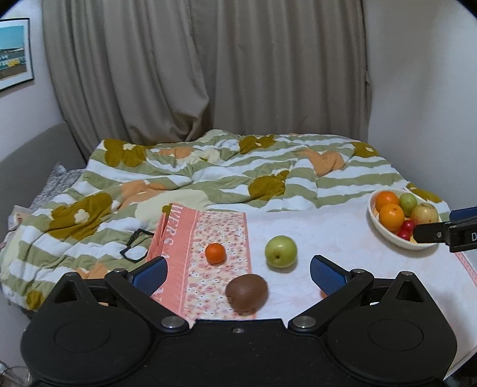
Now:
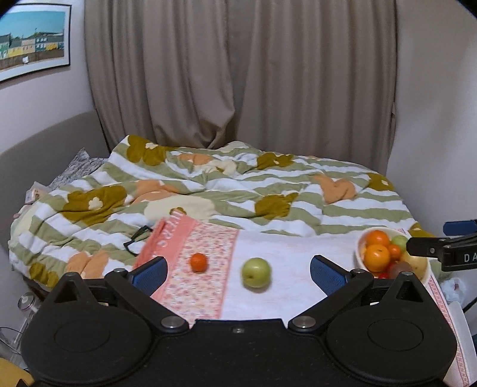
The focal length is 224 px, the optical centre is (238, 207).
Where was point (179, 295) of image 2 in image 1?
[204, 293]
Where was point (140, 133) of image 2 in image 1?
[114, 137]
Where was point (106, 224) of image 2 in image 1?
[97, 236]
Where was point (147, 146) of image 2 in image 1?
[124, 147]
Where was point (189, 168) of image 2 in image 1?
[172, 162]
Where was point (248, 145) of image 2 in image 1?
[226, 132]
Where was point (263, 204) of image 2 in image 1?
[256, 186]
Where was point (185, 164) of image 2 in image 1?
[167, 159]
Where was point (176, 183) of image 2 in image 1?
[162, 180]
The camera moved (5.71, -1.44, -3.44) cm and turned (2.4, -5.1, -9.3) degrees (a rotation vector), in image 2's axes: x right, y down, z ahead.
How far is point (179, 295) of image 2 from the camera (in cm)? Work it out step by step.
In image 1: (204, 293)
Lens distortion: too large to triangulate
Depth by eye ≈ 37.0 cm
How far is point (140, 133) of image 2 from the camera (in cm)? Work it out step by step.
In image 1: (114, 137)
Lens distortion: too large to triangulate
Depth by eye ≈ 145.2 cm
